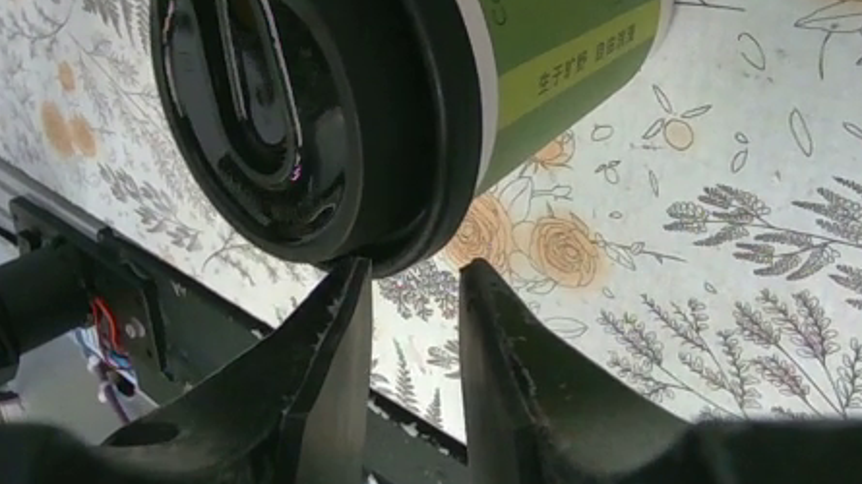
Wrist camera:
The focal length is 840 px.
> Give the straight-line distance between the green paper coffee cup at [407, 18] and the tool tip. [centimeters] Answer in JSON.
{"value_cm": 4.3}
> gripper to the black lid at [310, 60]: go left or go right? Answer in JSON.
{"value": "left"}
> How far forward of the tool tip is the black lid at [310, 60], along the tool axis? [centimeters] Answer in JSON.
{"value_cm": 2.7}
